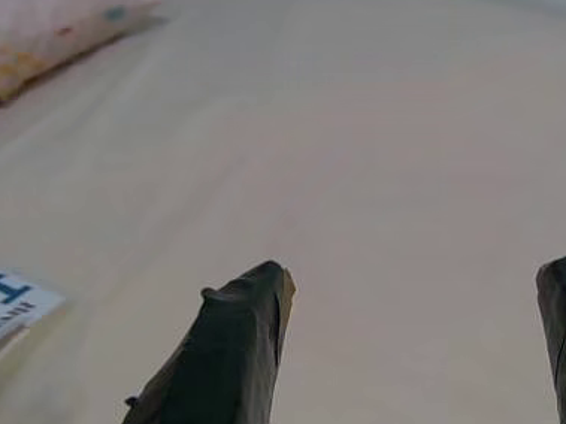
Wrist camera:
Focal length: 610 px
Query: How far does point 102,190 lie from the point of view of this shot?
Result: 60.6 cm
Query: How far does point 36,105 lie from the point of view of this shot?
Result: 74.5 cm
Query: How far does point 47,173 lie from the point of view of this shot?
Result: 64.0 cm
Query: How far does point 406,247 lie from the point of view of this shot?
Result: 49.9 cm
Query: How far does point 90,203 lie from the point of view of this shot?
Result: 59.3 cm
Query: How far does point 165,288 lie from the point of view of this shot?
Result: 50.1 cm
